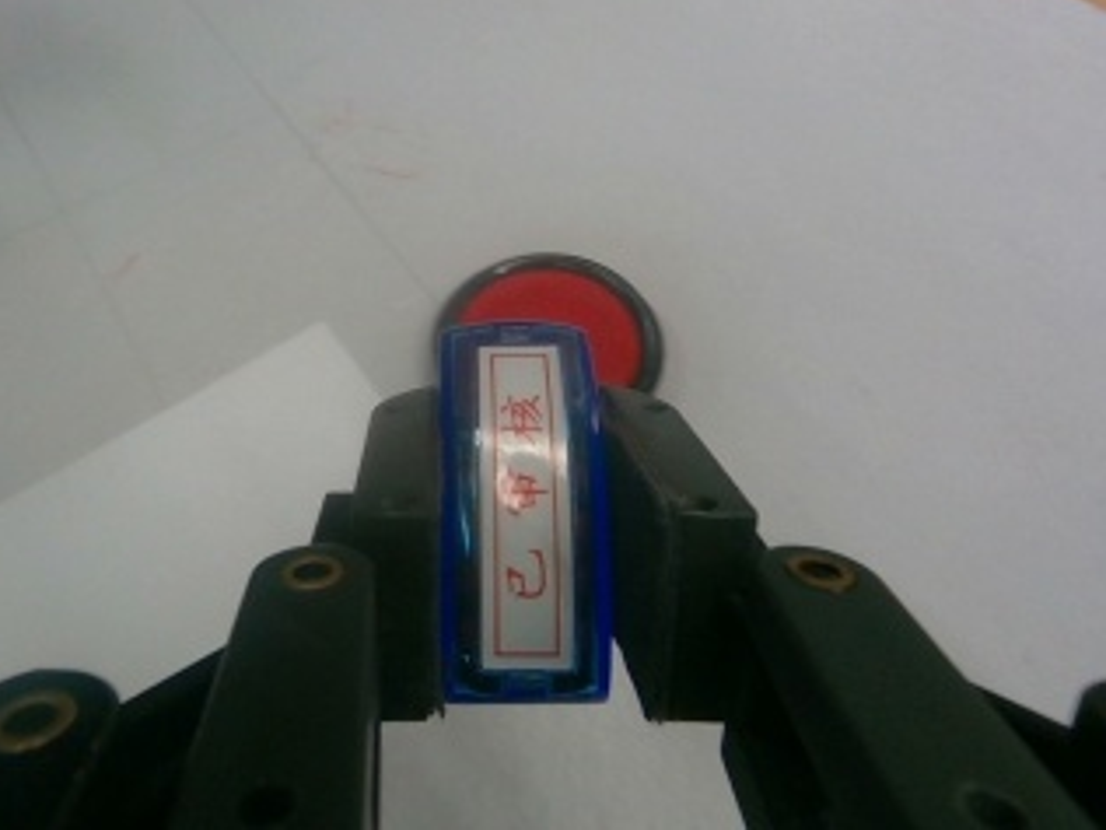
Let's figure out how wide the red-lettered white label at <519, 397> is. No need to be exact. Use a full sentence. The width of the red-lettered white label at <519, 397> is 1 cm.
